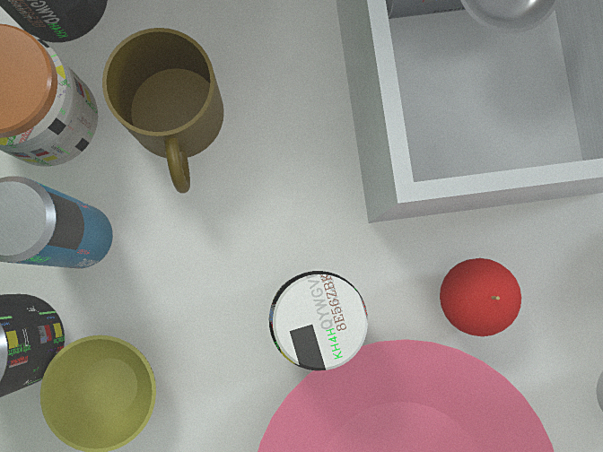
When you look at this picture and think about how far things are from the camera, which would you say is nearer, the point at (178,73) or the can at (37,225)? Answer in a sentence. Answer: The nearer to the camera, of the point at (178,73) and the can at (37,225), is the can at (37,225).
What's the depth to the jar at (318,320) (metres)? Answer in a sentence. Answer: The jar at (318,320) has a depth from the camera of 0.389 metres.
How far is the jar at (318,320) from the can at (37,225) (metres)? Answer in a sentence. Answer: The distance from the jar at (318,320) to the can at (37,225) is 0.185 metres.
At what distance from the camera does the point at (111,57) appear (metres)? Answer in a sentence. Answer: The distance from the camera to the point at (111,57) is 0.421 metres.
Tell me how far into the scene the point at (149,121) sits, measured from the camera. (Unit: metres) Answer in a sentence. Answer: The estimated depth of the point at (149,121) from the camera is 0.491 metres.
